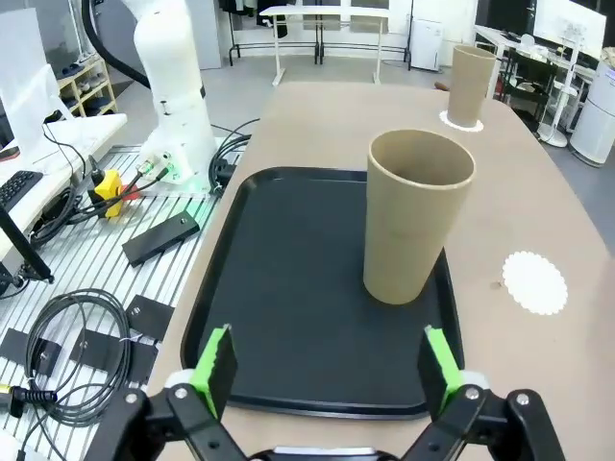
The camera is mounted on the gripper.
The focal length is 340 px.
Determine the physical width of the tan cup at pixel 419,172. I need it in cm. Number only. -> 7.3
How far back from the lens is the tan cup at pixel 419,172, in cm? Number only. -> 30.0
